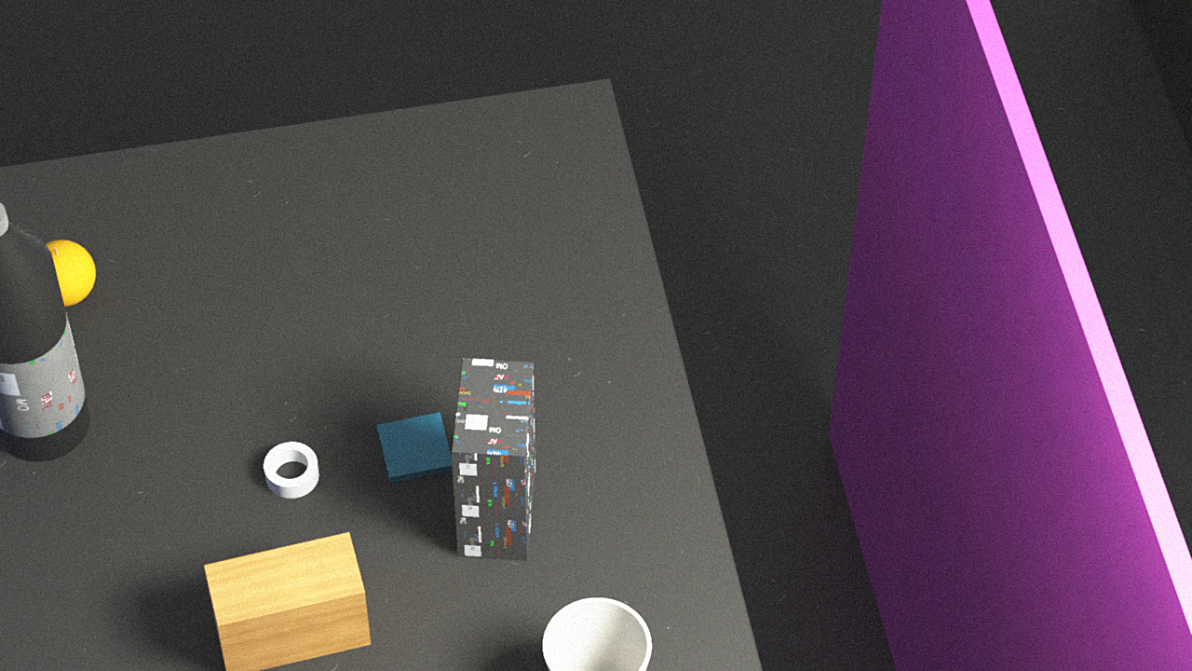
Depth to the tile seen at [414, 447], please. I need it in feet.
Answer:
8.9
Given 4ft, is the block seen at [289, 604] nearer the camera than that? True or false?
Answer:
False
Can you tell how far the spot at pixel [48, 378] is from the camera? I need it in feet.
Answer:
8.6
